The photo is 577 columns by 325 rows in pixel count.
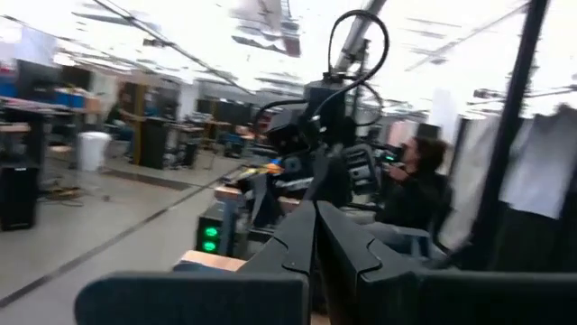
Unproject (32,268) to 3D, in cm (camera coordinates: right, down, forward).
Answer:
(-192.7, 77.1, 215.5)

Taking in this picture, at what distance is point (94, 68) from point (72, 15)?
2.749ft

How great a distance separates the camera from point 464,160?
3.471 meters

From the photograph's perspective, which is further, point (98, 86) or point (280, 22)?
point (98, 86)

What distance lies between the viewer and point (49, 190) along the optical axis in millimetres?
3462

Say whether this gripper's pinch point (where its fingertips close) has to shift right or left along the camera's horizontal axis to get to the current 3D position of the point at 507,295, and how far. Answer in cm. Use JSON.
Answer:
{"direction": "right", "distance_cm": 1.6}

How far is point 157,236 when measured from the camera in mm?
2988

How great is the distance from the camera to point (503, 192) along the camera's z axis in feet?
2.223

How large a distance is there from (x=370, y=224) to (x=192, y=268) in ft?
5.372

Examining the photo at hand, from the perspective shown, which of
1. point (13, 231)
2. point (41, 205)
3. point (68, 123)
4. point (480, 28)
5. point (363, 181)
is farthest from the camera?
point (68, 123)

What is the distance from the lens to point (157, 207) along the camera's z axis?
3.768 metres

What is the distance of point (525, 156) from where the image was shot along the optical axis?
2672 mm

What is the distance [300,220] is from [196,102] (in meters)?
5.984

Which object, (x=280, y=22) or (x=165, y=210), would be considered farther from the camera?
(x=280, y=22)

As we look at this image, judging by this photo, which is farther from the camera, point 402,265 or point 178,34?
point 178,34

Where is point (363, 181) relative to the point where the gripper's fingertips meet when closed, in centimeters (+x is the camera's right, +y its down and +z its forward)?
(7.6, 0.1, 23.3)

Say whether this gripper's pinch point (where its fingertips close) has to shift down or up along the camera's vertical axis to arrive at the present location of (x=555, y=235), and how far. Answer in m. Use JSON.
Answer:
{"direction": "down", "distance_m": 0.470}

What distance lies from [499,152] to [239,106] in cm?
541.4

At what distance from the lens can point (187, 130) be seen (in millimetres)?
5673

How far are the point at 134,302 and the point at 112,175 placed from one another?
5.589m

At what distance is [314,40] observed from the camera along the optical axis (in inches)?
190.39

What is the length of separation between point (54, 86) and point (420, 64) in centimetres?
541.2

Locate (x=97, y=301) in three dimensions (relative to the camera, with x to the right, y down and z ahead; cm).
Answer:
(-2.3, 1.6, 3.4)

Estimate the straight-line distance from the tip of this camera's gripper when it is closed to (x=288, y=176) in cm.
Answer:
26.7

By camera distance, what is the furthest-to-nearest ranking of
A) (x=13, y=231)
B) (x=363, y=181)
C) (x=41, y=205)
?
(x=41, y=205)
(x=13, y=231)
(x=363, y=181)

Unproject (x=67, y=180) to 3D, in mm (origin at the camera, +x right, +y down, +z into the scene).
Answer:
(-3170, 214, 4103)

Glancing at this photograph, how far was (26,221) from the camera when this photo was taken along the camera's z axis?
105.59 inches
